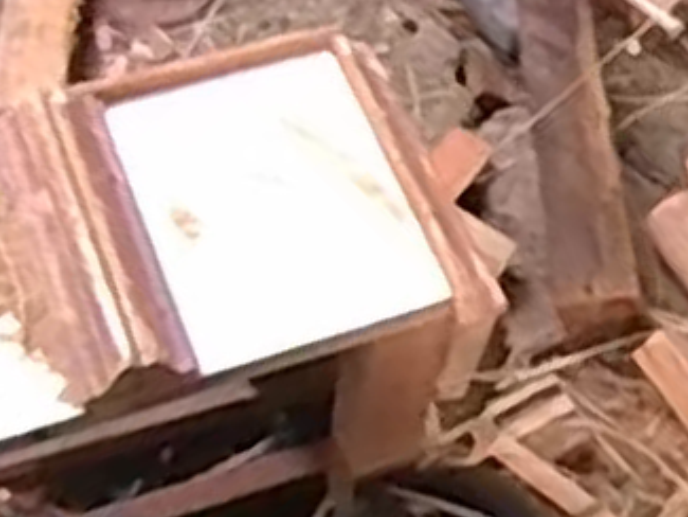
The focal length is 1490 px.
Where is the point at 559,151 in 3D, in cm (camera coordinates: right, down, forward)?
(16.0, -7.9, 109.8)

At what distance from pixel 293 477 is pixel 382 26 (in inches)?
17.47

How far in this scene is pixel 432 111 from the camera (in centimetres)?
119.5

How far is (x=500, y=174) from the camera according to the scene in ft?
3.773

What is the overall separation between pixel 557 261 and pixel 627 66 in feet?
0.844

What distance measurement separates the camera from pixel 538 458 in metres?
1.017

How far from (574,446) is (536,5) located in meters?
0.345

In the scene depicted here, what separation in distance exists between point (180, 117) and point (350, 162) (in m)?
0.095

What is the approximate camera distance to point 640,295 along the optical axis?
1.054 meters

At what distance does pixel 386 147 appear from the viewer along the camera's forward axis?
81.5 centimetres

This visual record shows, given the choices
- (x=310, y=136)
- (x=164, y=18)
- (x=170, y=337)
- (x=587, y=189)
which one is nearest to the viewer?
(x=170, y=337)

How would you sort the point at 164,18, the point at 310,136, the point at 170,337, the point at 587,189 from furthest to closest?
the point at 164,18 → the point at 587,189 → the point at 310,136 → the point at 170,337

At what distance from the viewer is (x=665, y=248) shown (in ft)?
3.523

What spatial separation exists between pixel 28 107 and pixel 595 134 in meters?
0.462

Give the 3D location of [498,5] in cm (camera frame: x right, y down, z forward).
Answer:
(12.5, -20.6, 119.9)

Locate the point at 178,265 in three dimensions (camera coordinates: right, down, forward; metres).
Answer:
(-0.082, 0.003, 0.759)

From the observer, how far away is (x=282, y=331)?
750 millimetres

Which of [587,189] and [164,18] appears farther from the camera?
[164,18]

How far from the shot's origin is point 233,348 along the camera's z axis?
0.742 meters

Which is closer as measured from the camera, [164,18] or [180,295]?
[180,295]

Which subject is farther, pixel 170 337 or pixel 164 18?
pixel 164 18

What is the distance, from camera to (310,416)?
39.69 inches

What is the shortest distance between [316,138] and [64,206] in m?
0.141
